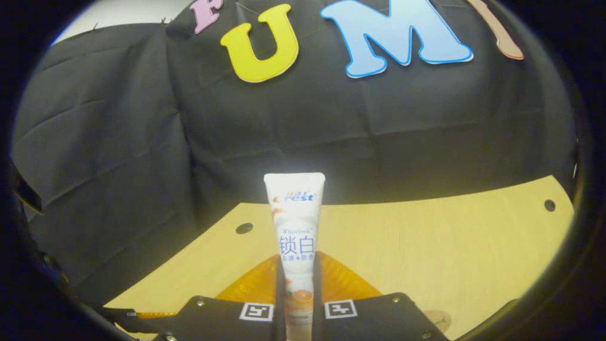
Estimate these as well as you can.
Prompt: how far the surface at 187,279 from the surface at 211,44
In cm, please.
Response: 92.7 centimetres

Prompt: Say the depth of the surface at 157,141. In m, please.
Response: 0.699 metres

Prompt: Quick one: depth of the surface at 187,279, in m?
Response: 0.293 metres

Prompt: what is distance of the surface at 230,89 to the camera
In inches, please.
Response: 24.6 inches

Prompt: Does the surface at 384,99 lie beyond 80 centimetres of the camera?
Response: no

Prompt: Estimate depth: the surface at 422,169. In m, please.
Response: 0.433 metres

